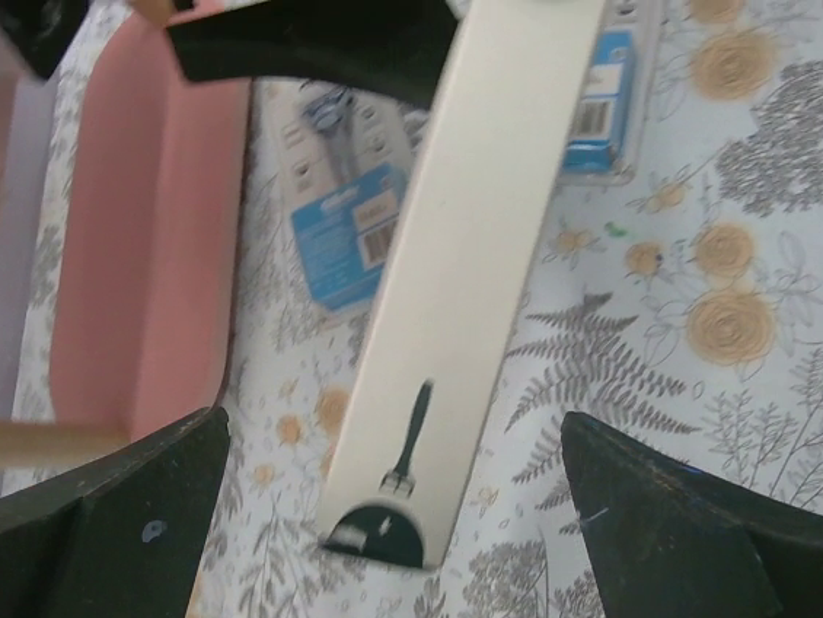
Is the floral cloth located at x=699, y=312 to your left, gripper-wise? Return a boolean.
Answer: False
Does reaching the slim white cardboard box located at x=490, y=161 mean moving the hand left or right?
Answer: right
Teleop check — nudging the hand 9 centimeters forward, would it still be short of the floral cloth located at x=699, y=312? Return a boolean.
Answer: True
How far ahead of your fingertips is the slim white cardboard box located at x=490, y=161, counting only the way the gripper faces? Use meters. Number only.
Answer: 0.043
